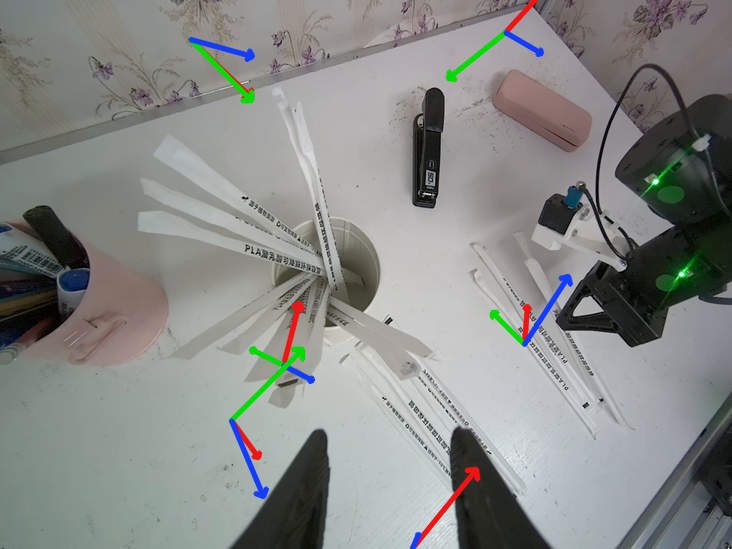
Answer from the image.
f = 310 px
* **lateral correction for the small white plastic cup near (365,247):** left
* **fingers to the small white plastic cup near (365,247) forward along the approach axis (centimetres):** 20.9
